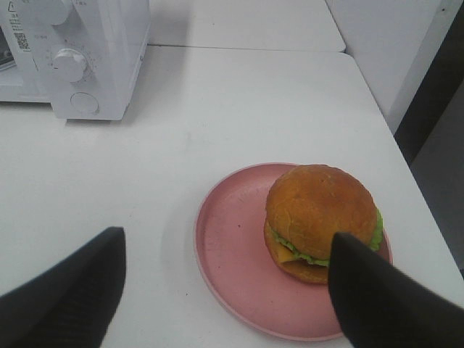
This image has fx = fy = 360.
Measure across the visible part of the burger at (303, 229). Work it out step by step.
Real span: about 10.9 cm
Edge pixels: (269, 251), (366, 190)
Span in pixels = sqrt((366 - 269)^2 + (251 - 190)^2) = 115 px
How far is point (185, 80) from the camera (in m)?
0.618
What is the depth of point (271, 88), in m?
0.609
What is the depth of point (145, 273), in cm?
37.4
